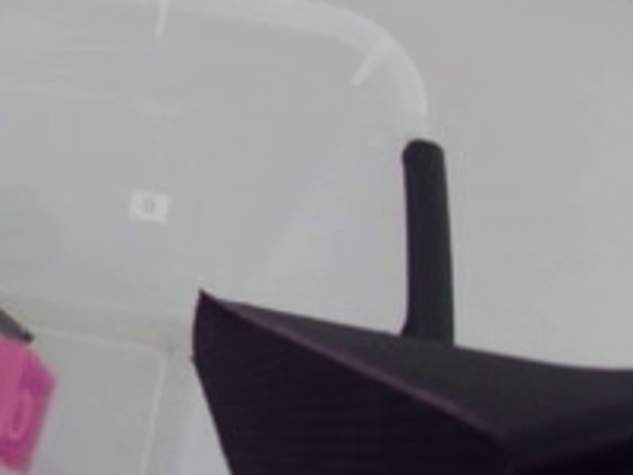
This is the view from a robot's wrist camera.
How much farther the spot at [7, 193] is than the spot at [370, 224] from the camera: 5.1 cm.
Checking the container at [319, 70] against the spot at [376, 410], the farther from the camera turns out to be the container at [319, 70].
Comparing the spot at [461, 152] and the spot at [395, 379], the smaller distance from the camera belongs to the spot at [395, 379].
Given the spot at [294, 413] and the spot at [237, 83], the farther one from the lens is the spot at [237, 83].
The segment joining the spot at [395, 379] and the container at [319, 70] has a length of 13.7 cm.
